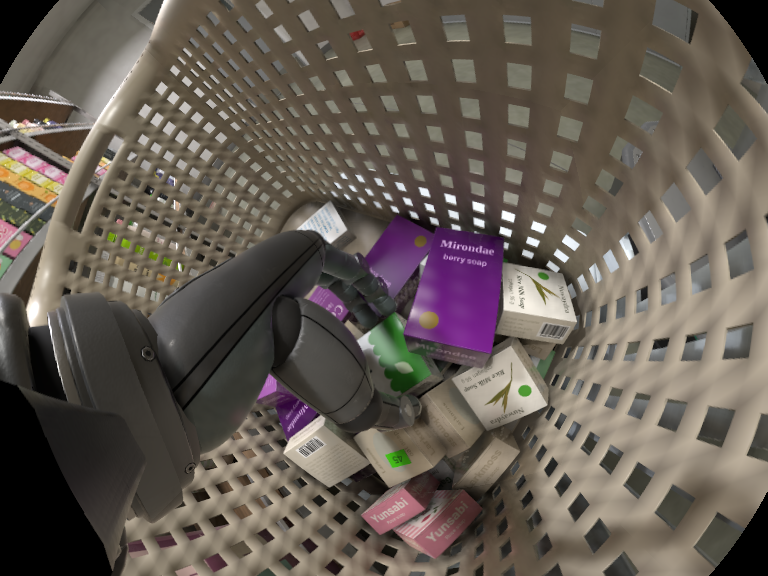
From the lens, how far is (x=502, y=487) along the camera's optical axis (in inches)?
5.45

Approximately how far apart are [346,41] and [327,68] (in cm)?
2.9

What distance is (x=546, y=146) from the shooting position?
10.0cm

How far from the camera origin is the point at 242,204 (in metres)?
1.538

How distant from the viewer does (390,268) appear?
0.256m

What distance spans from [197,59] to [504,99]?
0.863 feet

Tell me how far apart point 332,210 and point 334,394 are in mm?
277

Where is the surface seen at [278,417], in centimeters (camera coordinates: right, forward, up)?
(-12.3, 26.3, -15.1)

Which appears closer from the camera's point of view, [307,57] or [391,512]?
[307,57]

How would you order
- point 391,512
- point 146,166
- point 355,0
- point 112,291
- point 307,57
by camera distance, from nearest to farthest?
1. point 355,0
2. point 307,57
3. point 391,512
4. point 112,291
5. point 146,166

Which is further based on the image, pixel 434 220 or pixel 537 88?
pixel 434 220

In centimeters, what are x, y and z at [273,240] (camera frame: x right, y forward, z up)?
(-4.9, 10.8, 2.1)

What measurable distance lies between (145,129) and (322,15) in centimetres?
28.7

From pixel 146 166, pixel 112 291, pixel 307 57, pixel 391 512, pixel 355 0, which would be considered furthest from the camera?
pixel 146 166

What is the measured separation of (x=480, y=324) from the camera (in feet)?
0.505

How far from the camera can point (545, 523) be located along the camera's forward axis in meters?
0.069

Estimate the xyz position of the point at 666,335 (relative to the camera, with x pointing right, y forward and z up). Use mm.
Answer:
(116, 61, -20)

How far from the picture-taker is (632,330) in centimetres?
9.0

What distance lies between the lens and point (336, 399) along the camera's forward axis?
0.094 m

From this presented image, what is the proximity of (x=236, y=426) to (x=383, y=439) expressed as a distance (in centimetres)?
14.8

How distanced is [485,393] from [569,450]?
0.084m

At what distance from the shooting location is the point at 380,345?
212mm

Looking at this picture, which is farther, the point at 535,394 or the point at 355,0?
the point at 535,394
